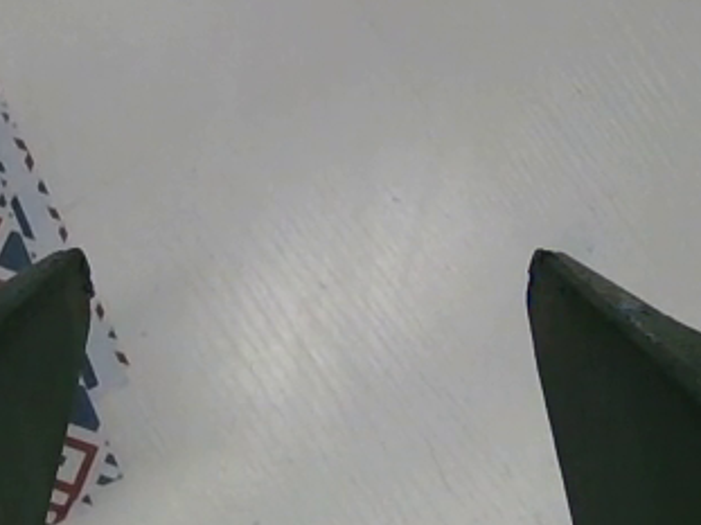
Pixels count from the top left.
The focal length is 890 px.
- depth of point (41, 359): 12.6 cm
- point (291, 242) distance from lens: 36.0 cm
- camera-to-point (48, 95) distance: 33.7 cm
- point (411, 357) depth (from camera): 37.1 cm
- distance camera to point (366, 431): 36.3 cm
- point (48, 95) → point (460, 59) length: 17.7 cm
